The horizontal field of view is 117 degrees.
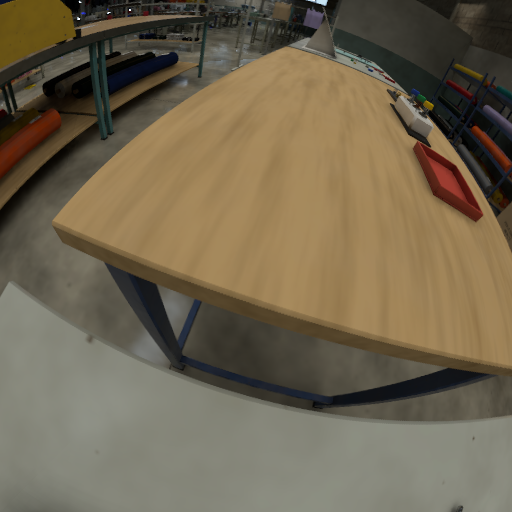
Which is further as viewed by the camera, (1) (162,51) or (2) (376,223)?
(1) (162,51)

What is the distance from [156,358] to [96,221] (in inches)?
33.70

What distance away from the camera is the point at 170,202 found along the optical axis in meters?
0.199

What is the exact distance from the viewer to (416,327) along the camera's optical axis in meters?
0.178

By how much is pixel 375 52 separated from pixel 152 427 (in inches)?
289.06

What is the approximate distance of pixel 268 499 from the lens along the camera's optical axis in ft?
0.310

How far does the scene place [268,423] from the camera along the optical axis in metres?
0.123

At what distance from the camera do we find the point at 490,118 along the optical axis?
2127 mm

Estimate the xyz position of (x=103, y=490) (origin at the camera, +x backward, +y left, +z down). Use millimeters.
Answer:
(-77, 86, 132)

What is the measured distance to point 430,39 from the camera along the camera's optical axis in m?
3.401

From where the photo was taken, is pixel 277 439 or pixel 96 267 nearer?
pixel 277 439

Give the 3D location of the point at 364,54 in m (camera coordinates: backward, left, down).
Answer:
(-4.447, -2.734, -5.078)

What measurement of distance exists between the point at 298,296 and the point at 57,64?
650.9 cm

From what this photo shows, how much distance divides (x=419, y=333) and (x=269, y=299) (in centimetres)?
13.5

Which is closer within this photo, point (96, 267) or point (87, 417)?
point (87, 417)

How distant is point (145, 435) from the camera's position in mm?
105

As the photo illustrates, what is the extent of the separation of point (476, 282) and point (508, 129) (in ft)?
12.877

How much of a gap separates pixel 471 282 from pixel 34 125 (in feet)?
6.943

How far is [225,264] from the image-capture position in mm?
177

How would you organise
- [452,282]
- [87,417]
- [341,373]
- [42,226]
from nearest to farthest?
[87,417] < [452,282] < [341,373] < [42,226]

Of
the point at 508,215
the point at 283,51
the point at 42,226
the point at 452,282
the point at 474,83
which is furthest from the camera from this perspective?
the point at 474,83

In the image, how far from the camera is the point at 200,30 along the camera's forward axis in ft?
19.676

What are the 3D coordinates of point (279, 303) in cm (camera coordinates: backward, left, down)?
(-16.8, -1.6, 3.2)
